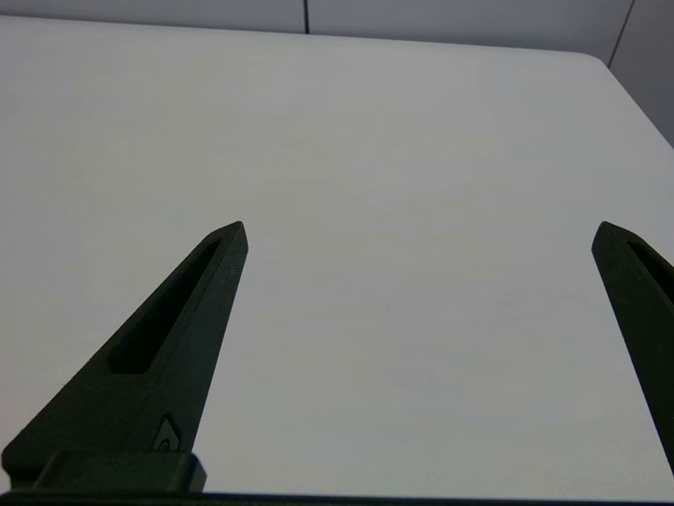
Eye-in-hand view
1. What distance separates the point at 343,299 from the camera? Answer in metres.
0.306 metres
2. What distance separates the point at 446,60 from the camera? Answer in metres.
0.567 metres
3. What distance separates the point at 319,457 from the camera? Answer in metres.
0.239 metres
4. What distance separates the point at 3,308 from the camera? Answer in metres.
0.309 metres
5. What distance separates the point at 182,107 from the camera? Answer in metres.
0.483 metres
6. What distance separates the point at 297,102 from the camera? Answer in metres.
0.492 metres
